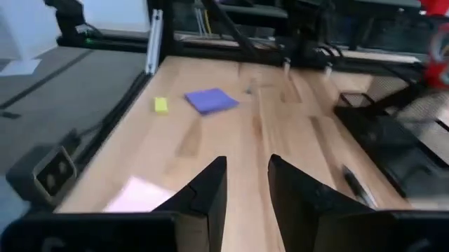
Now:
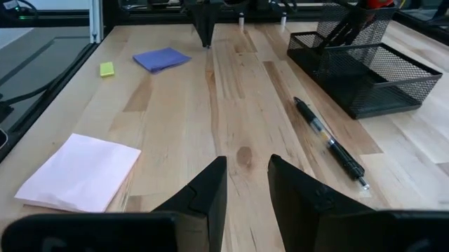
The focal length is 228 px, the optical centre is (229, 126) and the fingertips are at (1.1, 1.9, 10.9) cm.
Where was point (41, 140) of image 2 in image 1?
[102, 179]
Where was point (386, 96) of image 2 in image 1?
[441, 182]
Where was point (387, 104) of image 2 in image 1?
[441, 188]
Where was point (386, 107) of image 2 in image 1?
[440, 191]
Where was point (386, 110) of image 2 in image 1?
[440, 195]
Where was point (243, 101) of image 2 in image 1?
[290, 160]
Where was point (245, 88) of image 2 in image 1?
[291, 144]
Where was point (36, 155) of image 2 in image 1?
[97, 194]
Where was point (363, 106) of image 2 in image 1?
[413, 185]
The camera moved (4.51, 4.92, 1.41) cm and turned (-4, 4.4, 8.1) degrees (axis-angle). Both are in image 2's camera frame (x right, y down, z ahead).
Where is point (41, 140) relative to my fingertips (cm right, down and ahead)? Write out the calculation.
In image 1: (102, 179)
Lens distortion: small
Without the rotation = (102, 179) rotated by (4, -4.4, -8.1) degrees = (89, 184)
Disparity in x = 89 - 41 = 48 px
Pixels from centre = 89 - 229 = -140 px
Depth = (focal length * move right - pixels from centre * move ahead) / disparity = (228 * 4.51 - (-140) * 1.41) / 48 = (1028.28 - (-197.4)) / 48 = 1225.68 / 48 = 25.5 cm
Right of the camera ≈ -21.3 cm
Down from the camera ≈ 1.6 cm
Offset = (right, down, depth) - fingertips = (-21.3, 1.6, 25.5) - (1.1, 1.9, 10.9) = (-22.4, -0.3, 14.6) cm
Would closing now pinch that exact spot? no
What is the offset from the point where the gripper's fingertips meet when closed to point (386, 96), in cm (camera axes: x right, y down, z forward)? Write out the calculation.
In image 1: (441, 182)
Lens distortion: small
Without the rotation = (441, 182) rotated by (4, -4.4, -8.1) degrees = (413, 136)
Disparity in y = 136 - 96 = 40 px
Pixels from centre = 136 - 126 = 10 px
Depth = (focal length * move down - pixels from centre * move ahead) / disparity = (228 * 4.92 - 10 * 1.41) / 40 = (1121.76 - 14.1) / 40 = 1107.66 / 40 = 27.7 cm
Right of the camera ≈ 19.2 cm
Down from the camera ≈ -3.6 cm
Offset = (right, down, depth) - fingertips = (19.2, -3.6, 27.7) - (1.1, 1.9, 10.9) = (18.1, -5.5, 16.8) cm
Would closing now pinch that exact spot? no
